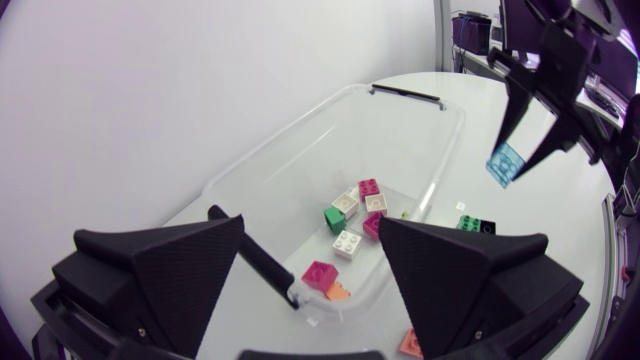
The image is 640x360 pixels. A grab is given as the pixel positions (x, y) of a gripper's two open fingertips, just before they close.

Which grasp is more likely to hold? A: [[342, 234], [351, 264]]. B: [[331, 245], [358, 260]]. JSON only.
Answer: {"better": "B", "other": "blocked"}

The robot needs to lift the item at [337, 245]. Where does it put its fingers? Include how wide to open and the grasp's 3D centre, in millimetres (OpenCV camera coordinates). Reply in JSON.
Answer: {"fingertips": [[329, 245], [364, 253]], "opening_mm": 55, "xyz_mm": [54, 127, 314]}

